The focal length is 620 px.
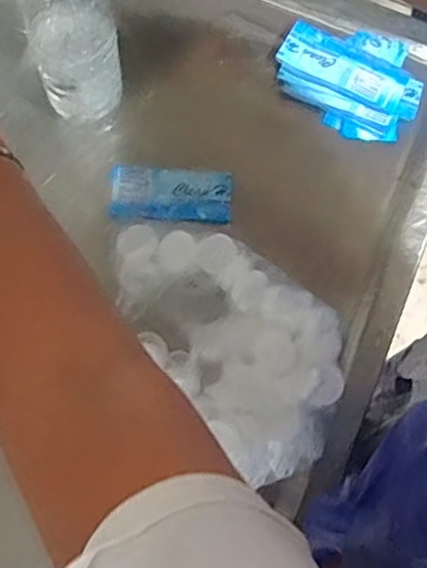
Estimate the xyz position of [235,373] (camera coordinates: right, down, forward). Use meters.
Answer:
(0.015, 0.063, 0.446)

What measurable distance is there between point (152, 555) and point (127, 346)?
12.2cm

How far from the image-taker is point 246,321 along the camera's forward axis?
0.464 metres

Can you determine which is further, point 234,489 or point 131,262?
point 131,262

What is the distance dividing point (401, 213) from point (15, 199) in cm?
31.7

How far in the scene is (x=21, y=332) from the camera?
28.2 cm

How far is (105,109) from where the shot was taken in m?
0.504

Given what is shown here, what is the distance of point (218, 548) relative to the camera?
7.68 inches

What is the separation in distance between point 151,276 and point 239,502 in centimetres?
27.3

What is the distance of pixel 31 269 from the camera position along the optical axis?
12.26 inches

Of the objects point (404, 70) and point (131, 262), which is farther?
point (404, 70)

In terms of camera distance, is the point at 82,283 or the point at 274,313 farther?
the point at 274,313

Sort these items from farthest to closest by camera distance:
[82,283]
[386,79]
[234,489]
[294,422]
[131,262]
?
[386,79] > [131,262] > [294,422] > [82,283] > [234,489]

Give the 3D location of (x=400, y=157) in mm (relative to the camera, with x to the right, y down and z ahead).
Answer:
(158, -108, 525)

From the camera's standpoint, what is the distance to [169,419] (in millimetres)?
269

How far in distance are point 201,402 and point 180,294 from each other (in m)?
0.087

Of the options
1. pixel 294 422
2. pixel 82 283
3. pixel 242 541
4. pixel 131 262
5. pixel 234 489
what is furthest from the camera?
pixel 131 262

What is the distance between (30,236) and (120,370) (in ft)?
0.317

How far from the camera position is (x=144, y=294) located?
474 mm

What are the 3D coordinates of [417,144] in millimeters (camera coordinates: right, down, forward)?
(174, -121, 529)

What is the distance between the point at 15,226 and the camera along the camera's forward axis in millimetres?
329

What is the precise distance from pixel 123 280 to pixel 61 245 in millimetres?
138

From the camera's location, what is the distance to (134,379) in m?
0.283
